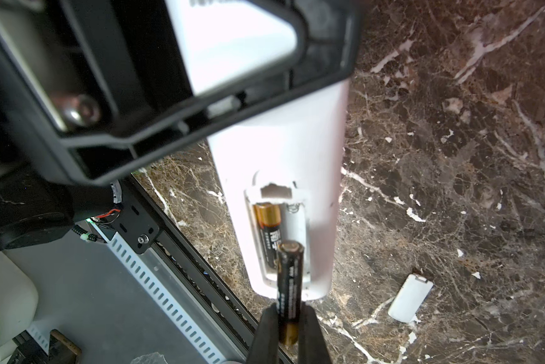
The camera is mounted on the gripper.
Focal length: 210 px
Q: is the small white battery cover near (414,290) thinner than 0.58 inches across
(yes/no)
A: No
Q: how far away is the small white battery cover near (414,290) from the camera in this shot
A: I'd say 23.3 centimetres.
